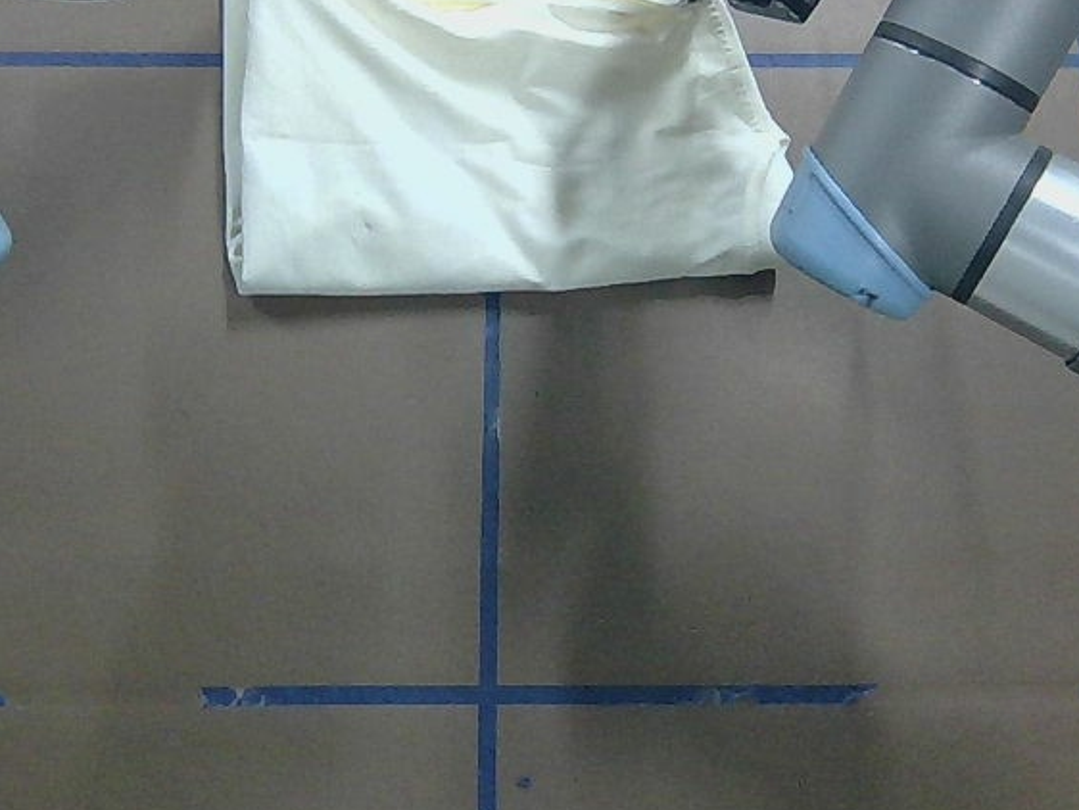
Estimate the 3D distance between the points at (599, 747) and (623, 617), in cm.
7.2
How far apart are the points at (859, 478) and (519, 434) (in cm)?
20.5
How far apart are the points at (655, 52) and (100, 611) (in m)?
0.475
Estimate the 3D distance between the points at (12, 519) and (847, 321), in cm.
51.7
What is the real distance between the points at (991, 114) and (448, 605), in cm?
41.7
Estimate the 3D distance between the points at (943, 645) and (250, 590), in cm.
39.9
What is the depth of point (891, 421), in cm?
81.8
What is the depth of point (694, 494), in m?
0.796
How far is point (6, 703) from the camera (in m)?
0.751
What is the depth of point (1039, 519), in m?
0.793
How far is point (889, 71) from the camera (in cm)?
56.1
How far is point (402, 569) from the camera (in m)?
0.783
